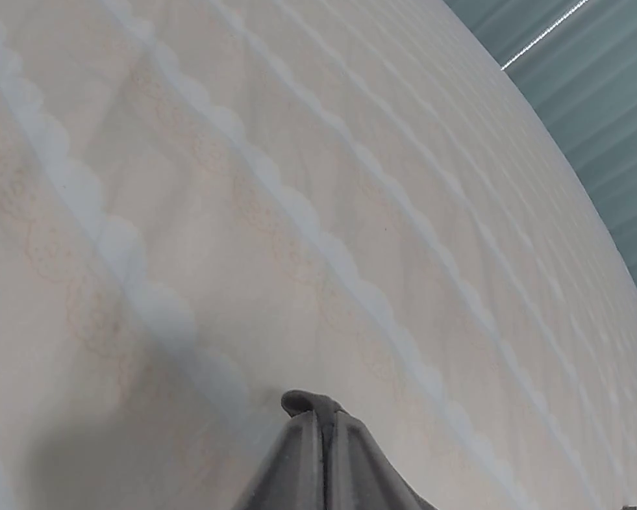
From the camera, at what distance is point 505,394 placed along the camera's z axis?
0.660ft

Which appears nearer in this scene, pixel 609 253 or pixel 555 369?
pixel 555 369

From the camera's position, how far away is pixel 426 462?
145mm

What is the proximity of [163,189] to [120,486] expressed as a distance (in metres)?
0.11

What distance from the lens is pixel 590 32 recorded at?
0.81 m

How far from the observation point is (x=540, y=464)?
0.644ft

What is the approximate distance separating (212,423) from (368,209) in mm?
137

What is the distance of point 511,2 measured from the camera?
92.7 centimetres

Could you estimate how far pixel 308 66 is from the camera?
229mm

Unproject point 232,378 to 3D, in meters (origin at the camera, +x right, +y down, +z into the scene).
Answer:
(-0.031, 0.044, 0.115)

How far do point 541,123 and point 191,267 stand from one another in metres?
1.00

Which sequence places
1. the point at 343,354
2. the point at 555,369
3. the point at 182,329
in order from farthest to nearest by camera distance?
the point at 555,369 → the point at 343,354 → the point at 182,329

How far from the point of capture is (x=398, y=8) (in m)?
0.46

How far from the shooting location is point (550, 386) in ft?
0.79

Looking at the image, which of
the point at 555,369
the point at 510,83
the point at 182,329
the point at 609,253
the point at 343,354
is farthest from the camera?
the point at 510,83

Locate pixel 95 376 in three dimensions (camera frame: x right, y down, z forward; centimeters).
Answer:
(-6.9, 3.8, 9.0)

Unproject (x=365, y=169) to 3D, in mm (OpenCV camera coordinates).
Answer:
(29, -53, 207)

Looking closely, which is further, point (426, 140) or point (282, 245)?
point (426, 140)

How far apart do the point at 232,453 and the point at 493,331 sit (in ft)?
0.63

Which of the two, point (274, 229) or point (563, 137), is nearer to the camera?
point (274, 229)

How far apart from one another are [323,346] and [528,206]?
0.36 meters

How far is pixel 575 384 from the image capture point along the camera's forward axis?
0.28 meters
